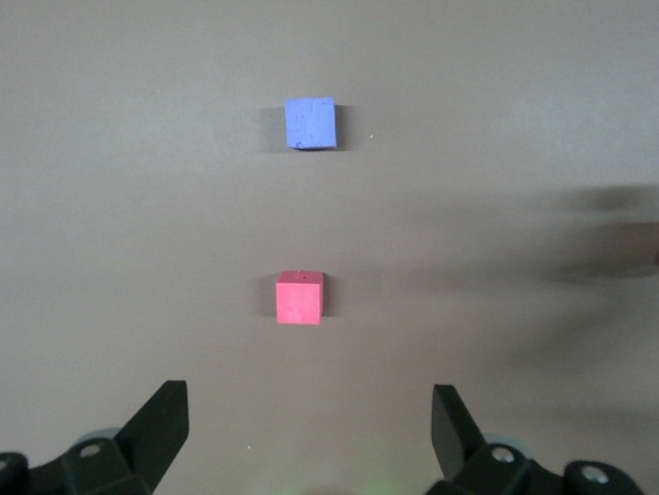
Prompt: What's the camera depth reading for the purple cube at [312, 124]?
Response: 0.517 metres

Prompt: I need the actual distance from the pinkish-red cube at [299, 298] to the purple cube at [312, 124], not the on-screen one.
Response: 0.228 metres

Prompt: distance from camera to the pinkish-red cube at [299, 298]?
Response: 0.566 metres

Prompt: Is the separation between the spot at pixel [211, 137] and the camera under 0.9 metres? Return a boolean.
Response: true

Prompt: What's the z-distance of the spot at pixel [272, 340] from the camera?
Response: 0.640 metres

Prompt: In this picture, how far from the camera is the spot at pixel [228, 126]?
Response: 0.579 metres

